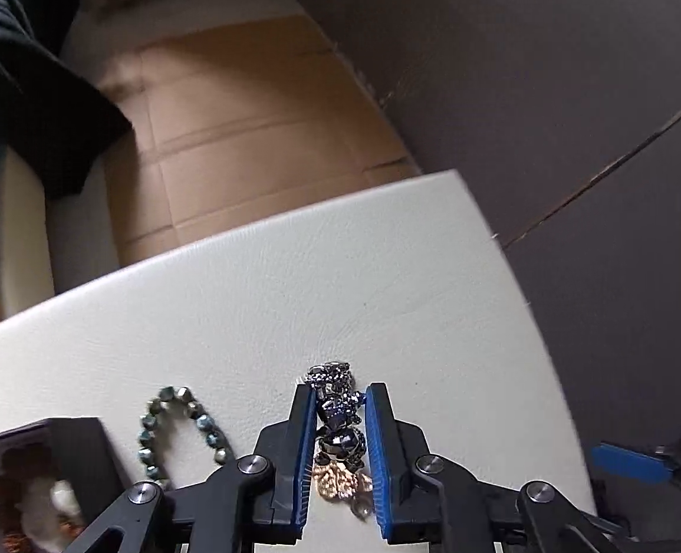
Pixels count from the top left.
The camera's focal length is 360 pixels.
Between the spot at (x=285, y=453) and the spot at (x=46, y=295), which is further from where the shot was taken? the spot at (x=46, y=295)
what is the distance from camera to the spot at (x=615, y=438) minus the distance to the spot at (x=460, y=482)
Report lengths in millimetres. 428 millimetres
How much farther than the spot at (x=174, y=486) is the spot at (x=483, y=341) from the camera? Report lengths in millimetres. 66 millimetres
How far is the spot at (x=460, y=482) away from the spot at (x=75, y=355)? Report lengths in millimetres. 207 millimetres
